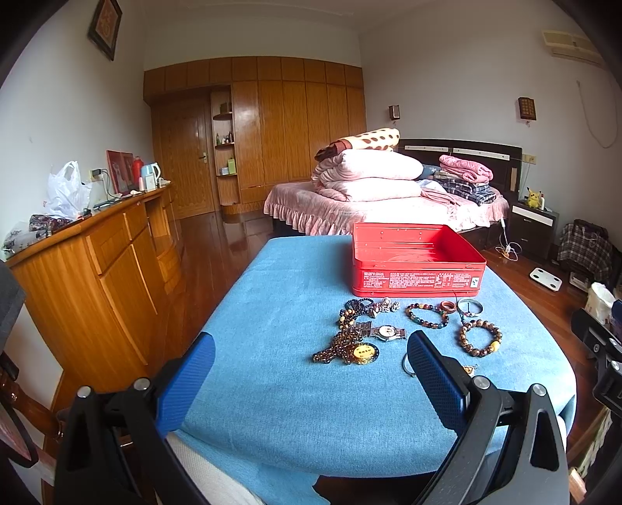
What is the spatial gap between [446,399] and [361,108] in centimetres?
451.2

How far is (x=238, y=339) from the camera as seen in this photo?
0.318 meters

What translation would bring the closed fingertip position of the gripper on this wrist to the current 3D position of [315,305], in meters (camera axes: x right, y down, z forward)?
(0.007, 0.033, 0.255)

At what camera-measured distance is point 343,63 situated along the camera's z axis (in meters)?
3.025

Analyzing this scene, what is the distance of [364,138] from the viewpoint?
50.58 inches

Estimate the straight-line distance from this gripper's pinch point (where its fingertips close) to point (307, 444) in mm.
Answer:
144

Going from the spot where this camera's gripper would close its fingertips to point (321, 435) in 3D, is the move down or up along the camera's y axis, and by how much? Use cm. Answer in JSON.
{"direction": "down", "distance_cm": 12.9}

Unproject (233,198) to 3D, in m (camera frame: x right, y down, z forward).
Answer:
(-1.208, -1.033, 3.481)

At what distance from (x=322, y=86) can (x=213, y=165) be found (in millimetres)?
2222

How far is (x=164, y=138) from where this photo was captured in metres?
2.919

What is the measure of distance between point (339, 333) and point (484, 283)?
1.097 feet

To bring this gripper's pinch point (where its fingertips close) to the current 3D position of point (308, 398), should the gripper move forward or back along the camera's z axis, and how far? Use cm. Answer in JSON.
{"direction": "forward", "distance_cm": 9.7}

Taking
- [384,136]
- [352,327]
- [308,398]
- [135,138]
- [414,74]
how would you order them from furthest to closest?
[414,74], [135,138], [384,136], [352,327], [308,398]

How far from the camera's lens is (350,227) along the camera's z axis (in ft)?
4.006

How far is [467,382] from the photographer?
0.208 ft

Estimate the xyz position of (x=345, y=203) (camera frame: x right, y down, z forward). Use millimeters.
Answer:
(194, -341, 1298)

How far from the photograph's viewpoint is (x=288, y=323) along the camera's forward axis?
0.348 m

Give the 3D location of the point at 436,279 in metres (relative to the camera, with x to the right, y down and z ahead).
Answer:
(0.211, 0.025, 0.362)

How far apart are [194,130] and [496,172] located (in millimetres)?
4225

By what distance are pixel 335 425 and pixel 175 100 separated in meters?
4.263

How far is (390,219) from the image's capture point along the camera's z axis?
3.900 ft

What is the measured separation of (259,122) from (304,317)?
350.8 centimetres

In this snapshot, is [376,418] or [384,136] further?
[384,136]

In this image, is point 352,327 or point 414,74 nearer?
point 352,327

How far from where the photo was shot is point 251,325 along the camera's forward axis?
0.346m

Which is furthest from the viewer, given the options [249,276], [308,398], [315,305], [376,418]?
[249,276]

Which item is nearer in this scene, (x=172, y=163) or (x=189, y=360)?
(x=189, y=360)
